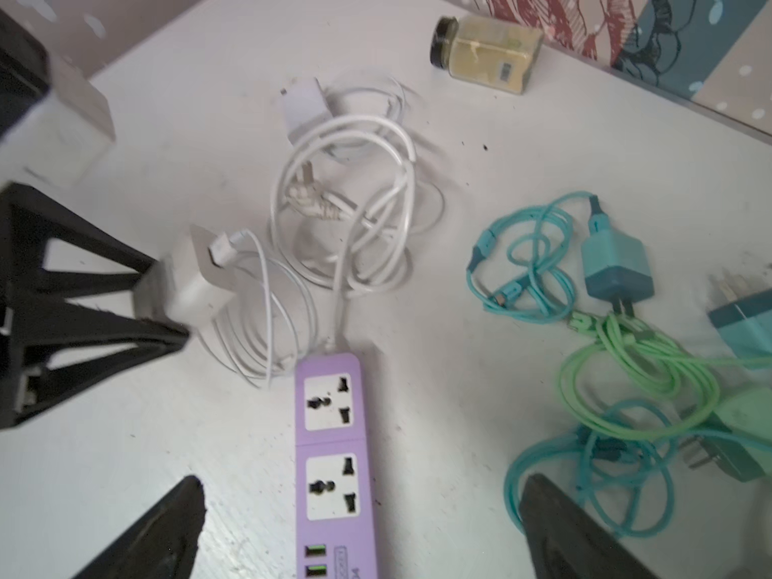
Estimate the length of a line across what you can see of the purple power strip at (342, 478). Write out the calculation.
Actual span ≈ 5.0 cm
Edge pixels: (296, 479), (373, 478)
Span in the image = √((373 - 296)² + (479 - 478)²) = 77 px
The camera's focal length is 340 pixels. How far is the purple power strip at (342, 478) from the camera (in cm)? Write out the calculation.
Distance from the camera = focal length × actual span / span in the image = 340 × 5.0 / 77 = 22.1 cm
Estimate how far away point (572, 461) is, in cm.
23.5
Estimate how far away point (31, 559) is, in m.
0.246
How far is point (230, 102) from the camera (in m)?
0.405
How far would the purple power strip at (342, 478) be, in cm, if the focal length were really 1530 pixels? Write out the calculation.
Distance from the camera = focal length × actual span / span in the image = 1530 × 5.0 / 77 = 99.4 cm
